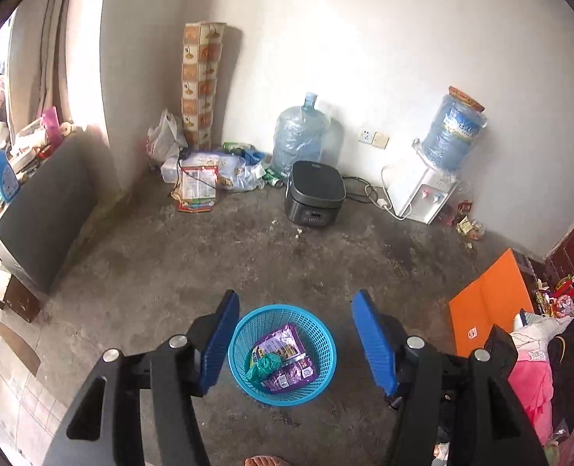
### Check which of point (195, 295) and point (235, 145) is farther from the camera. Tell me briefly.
That would be point (235, 145).

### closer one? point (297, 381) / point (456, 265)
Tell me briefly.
The closer one is point (297, 381).

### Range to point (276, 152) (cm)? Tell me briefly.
It's 124.4 cm away.

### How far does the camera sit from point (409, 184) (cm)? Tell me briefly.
Close to 123.6 cm.

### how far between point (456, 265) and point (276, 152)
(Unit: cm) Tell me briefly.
Just about 122.5 cm.

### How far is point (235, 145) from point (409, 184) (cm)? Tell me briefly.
Best guess: 106.6 cm.

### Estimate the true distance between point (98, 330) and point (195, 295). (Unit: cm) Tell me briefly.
Roughly 40.8 cm in a straight line.

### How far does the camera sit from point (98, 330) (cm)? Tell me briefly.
59.7 cm, roughly.

